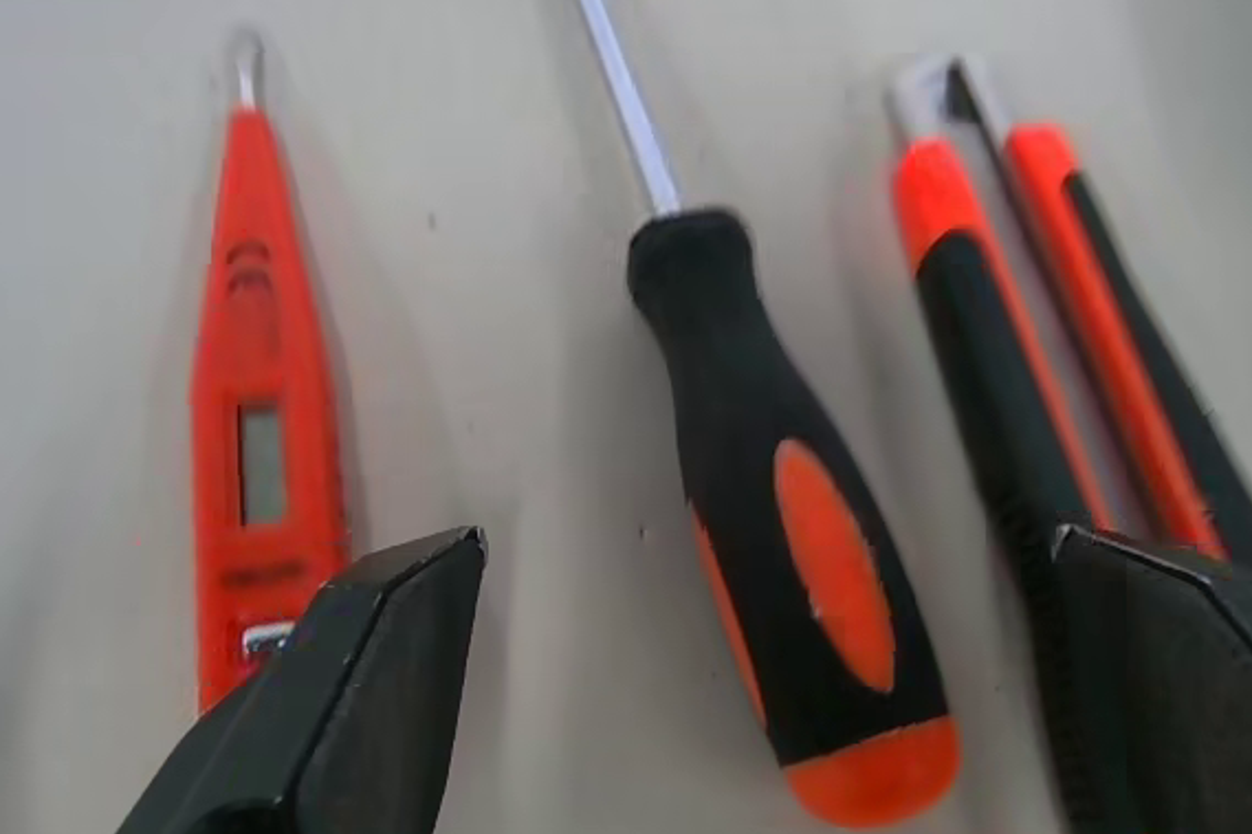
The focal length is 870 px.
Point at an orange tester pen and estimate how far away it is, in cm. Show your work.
Location: (254, 454)
Opposite edges: (194, 373), (326, 370)
Span in pixels = sqrt((326 - 194)**2 + (373 - 370)**2) = 132 px
Physical span ~ 1.8 cm
Distance from the camera = focal length * physical span / span in pixels = 870 * 1.8 / 132 = 11.9 cm
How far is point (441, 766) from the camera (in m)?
0.086
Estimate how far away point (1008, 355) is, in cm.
12.9
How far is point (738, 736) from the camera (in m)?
0.119
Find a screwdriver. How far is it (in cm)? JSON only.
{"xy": [793, 579], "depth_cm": 10.8}
